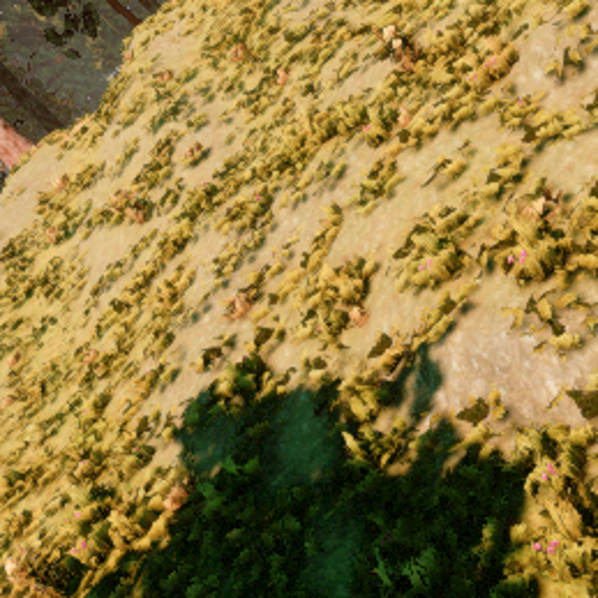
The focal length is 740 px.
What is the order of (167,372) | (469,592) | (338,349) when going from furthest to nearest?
(167,372), (338,349), (469,592)

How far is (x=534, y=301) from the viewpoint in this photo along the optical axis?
689 cm

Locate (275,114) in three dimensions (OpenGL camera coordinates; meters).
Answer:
(-0.37, 3.69, -15.34)

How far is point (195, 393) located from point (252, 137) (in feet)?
22.7

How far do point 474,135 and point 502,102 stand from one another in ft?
1.80

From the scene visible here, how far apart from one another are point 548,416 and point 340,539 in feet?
7.45

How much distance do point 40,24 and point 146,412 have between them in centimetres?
8390

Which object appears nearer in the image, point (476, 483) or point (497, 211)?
point (476, 483)

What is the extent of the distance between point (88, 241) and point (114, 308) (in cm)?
328

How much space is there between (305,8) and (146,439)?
36.5 ft

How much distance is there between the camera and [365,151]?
10.9m

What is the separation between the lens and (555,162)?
797 centimetres

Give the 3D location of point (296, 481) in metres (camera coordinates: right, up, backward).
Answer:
(0.01, -1.97, -7.90)

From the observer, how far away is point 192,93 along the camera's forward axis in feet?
58.8

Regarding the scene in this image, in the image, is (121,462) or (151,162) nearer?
(121,462)

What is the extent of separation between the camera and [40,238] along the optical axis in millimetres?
19037

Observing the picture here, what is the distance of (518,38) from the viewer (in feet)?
31.7

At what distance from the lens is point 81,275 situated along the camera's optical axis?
16.9 meters

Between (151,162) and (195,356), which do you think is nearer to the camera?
(195,356)

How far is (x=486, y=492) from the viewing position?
6221 mm

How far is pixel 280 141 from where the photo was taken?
46.1 feet

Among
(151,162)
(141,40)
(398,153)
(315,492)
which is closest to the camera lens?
(315,492)

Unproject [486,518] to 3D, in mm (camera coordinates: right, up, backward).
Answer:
(1572, -1833, -5915)
